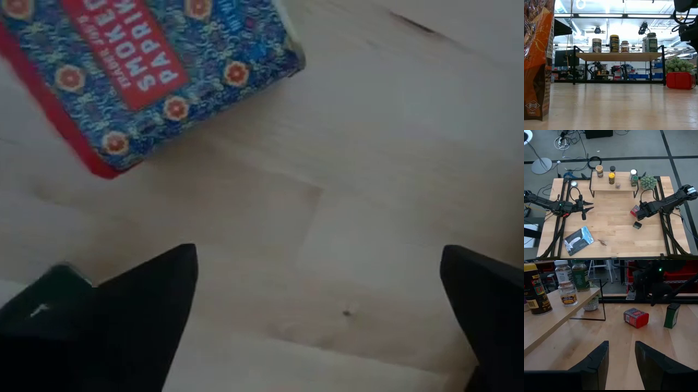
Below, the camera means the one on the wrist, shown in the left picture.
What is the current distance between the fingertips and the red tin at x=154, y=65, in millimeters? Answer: 78 millimeters
